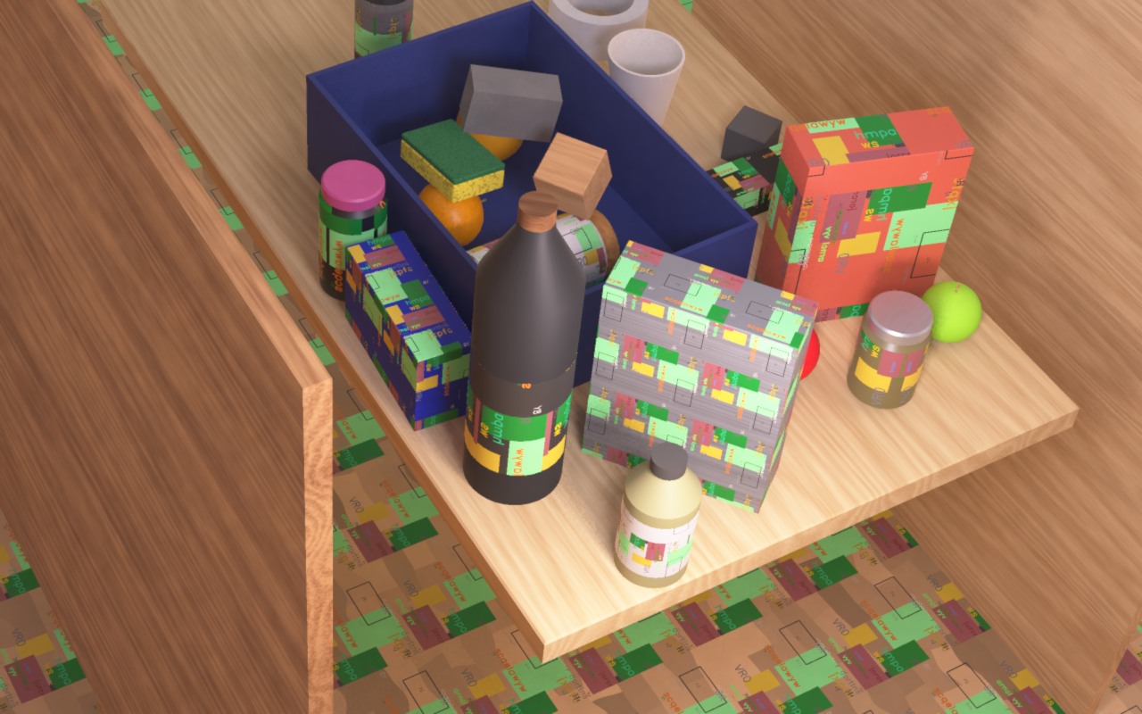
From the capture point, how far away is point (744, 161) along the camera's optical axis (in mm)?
2002

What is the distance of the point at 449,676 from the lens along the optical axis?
7.987 ft

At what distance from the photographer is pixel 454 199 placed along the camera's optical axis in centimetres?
186.3

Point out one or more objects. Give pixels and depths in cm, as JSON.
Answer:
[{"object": "cup", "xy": [647, 68], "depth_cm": 209.0}, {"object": "jar", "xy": [890, 350], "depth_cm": 177.4}]

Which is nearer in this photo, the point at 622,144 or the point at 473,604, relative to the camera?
the point at 622,144

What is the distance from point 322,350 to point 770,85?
2.389 feet

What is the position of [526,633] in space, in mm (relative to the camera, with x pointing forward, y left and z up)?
(1650, 37, -229)

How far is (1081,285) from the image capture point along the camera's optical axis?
7.146 feet

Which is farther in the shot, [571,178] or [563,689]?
[563,689]

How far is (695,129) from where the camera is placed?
2090mm

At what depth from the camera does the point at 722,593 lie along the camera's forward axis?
2.558m

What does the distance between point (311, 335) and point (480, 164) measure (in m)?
0.989

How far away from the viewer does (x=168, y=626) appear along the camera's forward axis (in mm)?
1844

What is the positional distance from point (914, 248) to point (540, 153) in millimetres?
408

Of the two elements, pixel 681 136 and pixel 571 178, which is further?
pixel 681 136

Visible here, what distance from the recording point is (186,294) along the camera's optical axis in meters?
1.391

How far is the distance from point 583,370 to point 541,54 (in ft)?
1.297

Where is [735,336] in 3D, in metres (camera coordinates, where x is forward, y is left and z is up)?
(1.602, -0.133, 0.016)
